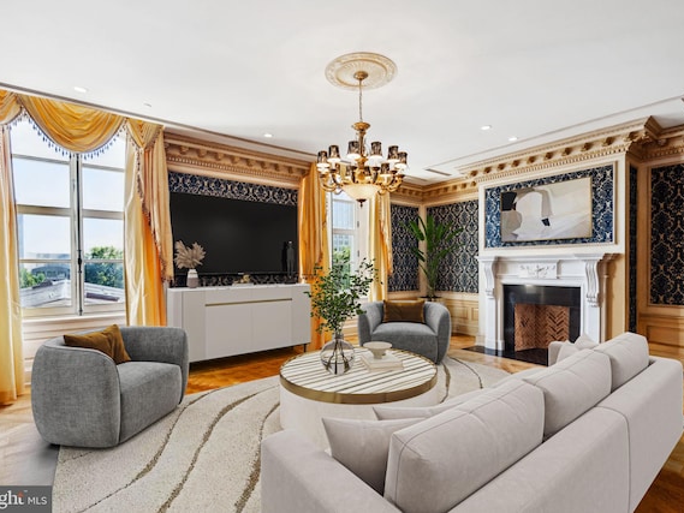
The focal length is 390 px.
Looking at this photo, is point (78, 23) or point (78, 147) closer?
point (78, 23)

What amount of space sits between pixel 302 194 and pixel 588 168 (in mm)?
3617

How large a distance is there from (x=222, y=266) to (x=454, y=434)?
14.0 ft

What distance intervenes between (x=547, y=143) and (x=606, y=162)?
67cm

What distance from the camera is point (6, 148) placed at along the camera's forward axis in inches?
139

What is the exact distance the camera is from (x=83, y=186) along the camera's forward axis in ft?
13.6

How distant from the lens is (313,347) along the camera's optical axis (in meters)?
5.46

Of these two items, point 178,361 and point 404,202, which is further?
point 404,202

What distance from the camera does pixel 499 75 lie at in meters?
2.98

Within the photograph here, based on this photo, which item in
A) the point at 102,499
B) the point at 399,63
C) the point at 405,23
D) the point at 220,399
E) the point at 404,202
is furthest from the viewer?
the point at 404,202

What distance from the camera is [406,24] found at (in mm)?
2346

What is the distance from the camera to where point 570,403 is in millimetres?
1345

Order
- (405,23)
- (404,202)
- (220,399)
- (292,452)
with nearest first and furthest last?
1. (292,452)
2. (405,23)
3. (220,399)
4. (404,202)

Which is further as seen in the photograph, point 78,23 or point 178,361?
point 178,361

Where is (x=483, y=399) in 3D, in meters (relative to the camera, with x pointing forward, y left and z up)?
(1.19, -0.44, -0.45)

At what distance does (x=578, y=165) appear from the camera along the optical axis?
4.52 meters

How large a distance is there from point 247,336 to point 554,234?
13.1 ft

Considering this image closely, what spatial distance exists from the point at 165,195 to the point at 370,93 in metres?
2.55

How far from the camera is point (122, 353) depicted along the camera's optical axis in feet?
9.73

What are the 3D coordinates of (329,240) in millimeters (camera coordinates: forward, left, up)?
(6028, 179, 243)

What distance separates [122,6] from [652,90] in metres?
3.99

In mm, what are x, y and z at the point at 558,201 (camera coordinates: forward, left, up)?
(4704, -2685, 684)

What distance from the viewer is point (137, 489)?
6.61 ft
